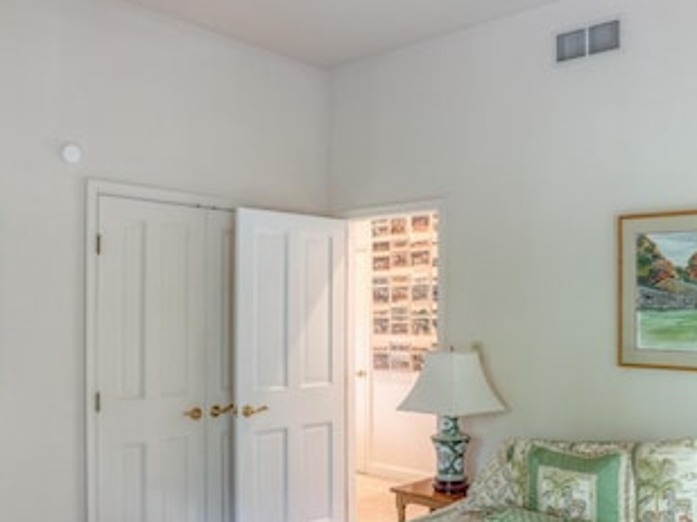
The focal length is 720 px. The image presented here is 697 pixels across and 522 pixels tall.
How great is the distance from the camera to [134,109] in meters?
3.93

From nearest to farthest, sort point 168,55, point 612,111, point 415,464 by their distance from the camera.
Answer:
point 612,111, point 168,55, point 415,464

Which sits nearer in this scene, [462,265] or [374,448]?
[462,265]

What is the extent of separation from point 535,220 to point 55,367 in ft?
7.92

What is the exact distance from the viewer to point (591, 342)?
3329mm

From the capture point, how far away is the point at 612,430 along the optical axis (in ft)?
10.5

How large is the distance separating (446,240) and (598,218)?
0.92 meters

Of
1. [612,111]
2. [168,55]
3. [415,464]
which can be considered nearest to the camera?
[612,111]

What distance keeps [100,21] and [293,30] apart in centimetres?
96

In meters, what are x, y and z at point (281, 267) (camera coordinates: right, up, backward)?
(-0.36, -0.05, -4.20)

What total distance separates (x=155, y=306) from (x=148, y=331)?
0.13 metres

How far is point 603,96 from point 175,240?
230 cm

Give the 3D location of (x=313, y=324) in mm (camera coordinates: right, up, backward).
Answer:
(-191, -388, -4333)

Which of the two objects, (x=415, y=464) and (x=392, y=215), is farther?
(x=415, y=464)

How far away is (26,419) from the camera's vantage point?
346cm

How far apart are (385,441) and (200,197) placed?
3.17 meters

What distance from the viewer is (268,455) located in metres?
4.02

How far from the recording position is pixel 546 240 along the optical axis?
3553 mm

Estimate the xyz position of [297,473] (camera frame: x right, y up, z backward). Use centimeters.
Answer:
(-28, -124, -415)

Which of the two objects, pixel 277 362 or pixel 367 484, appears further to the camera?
pixel 367 484

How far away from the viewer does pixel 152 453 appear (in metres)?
3.82

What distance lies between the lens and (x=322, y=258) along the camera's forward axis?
14.5 feet

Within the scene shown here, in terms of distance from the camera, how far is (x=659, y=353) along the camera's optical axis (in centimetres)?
306
